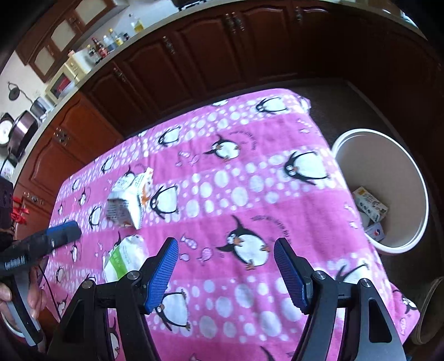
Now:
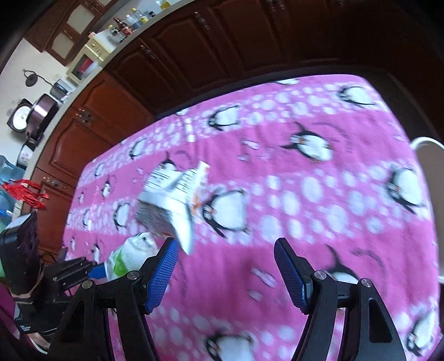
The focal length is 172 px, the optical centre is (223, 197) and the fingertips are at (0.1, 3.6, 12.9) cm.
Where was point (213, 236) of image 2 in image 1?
[157, 219]
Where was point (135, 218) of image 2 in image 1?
[105, 216]
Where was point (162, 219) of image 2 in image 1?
[122, 209]
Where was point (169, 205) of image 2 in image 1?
[126, 196]
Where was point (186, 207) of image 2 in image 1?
[137, 197]
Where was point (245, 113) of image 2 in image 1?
[184, 132]
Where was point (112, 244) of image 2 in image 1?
[88, 241]
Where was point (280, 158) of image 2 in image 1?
[202, 161]
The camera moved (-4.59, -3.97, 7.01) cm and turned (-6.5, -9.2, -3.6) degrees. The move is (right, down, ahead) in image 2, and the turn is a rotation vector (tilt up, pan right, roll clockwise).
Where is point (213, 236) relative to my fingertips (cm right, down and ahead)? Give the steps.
In image 1: (157, 219)
Lens distortion: small
Without the rotation = (157, 219) rotated by (6.5, 9.2, 3.6) degrees = (187, 196)
Disparity in y = 196 - 236 = -40 px
Pixels from centre = 196 - 197 = -1 px
Depth = (focal length * move down - pixels from centre * move ahead) / disparity = (172 * (-3.97) - (-1) * 7.01) / (-40) = (-682.84 - (-7.01)) / (-40) = -675.83 / (-40) = 16.9 cm
Right of the camera = (x - centre x) * depth / focal length = (213 - 223) * 16.9 / 172 = -1.0 cm
Down from the camera = (y - centre y) * depth / focal length = (236 - 197) * 16.9 / 172 = 3.8 cm
Offset = (right, down, depth) - fingertips = (-1.0, 3.8, 16.9) - (0.1, 3.6, 12.9) = (-1.1, 0.2, 4.0) cm
Would closing now pinch that exact spot? no
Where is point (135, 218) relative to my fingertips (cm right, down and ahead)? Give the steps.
In image 1: (105, 216)
Lens distortion: large, but it mostly cancels out here
Without the rotation = (105, 216) rotated by (6.5, 9.2, 3.6) degrees = (142, 190)
Disparity in y = 190 - 218 = -28 px
Pixels from centre = 190 - 197 = -7 px
Depth = (focal length * move down - pixels from centre * move ahead) / disparity = (172 * (-3.97) - (-7) * 7.01) / (-28) = (-682.84 - (-49.07)) / (-28) = -633.77 / (-28) = 22.6 cm
Right of the camera ≈ -12.8 cm
Down from the camera ≈ 3.1 cm
Offset = (right, down, depth) - fingertips = (-12.8, 3.1, 22.6) - (0.1, 3.6, 12.9) = (-12.9, -0.5, 9.7) cm
Would closing now pinch that exact spot? no
